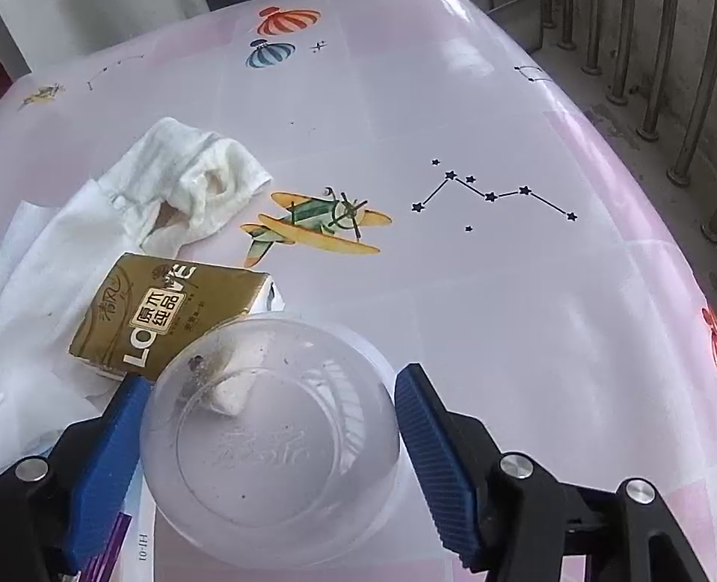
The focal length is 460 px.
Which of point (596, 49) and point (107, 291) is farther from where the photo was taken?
point (596, 49)

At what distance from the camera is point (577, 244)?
0.587 ft

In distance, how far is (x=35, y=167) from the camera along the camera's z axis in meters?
0.296

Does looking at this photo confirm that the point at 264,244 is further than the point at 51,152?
No

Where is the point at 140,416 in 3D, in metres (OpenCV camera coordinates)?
(-0.050, 0.031, 0.097)

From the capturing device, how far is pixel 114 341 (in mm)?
157

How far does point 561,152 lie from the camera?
0.213 m

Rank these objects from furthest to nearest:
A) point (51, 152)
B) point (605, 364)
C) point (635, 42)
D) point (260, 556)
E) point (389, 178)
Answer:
point (635, 42), point (51, 152), point (389, 178), point (605, 364), point (260, 556)

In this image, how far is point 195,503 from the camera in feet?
0.312

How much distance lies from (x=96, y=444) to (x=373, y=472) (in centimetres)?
6.0

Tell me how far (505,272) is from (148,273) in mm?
143

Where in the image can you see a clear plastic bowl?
(275, 443)

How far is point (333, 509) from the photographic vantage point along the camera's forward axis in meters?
0.095

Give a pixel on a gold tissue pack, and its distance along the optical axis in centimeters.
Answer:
(164, 311), 16.1 centimeters

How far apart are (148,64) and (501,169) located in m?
0.351

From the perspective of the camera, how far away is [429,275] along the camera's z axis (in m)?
0.183

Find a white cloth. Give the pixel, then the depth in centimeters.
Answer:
(194, 182), 20.8 centimeters

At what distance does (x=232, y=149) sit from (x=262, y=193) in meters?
0.028

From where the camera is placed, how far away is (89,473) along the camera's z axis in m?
0.067

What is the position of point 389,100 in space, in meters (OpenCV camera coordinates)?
(0.022, -0.114, 0.261)

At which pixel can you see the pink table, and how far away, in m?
(536, 309), 0.165 m
